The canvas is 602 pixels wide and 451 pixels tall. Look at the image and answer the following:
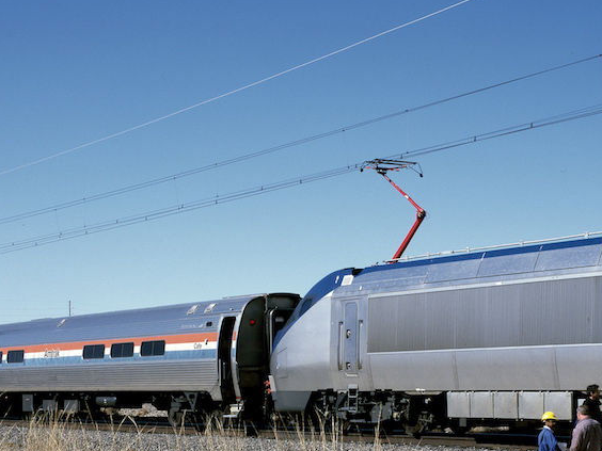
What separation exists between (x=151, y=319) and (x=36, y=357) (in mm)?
6624

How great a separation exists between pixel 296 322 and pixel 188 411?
6.74 m

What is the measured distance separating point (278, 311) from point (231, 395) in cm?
247

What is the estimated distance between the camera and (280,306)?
102 feet

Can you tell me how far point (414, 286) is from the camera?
23.6 m

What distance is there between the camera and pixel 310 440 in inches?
879

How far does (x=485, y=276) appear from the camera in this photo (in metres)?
22.1

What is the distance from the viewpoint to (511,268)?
71.1ft

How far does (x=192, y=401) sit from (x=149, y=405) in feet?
29.5

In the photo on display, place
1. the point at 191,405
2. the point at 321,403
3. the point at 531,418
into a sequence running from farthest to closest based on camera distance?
the point at 191,405, the point at 321,403, the point at 531,418

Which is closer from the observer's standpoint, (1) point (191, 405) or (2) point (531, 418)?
(2) point (531, 418)

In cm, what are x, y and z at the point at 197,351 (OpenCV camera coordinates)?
(-269, 327, 3099)

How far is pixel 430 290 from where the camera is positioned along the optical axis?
23.1 metres

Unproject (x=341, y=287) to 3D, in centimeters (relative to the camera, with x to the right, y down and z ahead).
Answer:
(87, 133, 2579)

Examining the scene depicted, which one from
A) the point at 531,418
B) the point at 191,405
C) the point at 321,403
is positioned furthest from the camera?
the point at 191,405

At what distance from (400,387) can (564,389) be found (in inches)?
164

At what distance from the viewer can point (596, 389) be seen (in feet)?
55.5

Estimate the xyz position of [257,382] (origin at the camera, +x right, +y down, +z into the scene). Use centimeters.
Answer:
(-112, 402, 3068)

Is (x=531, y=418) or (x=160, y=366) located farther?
(x=160, y=366)

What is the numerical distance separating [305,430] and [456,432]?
13.8ft

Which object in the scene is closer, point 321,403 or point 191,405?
point 321,403

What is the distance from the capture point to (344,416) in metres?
26.0

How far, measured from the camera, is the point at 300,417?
2814cm
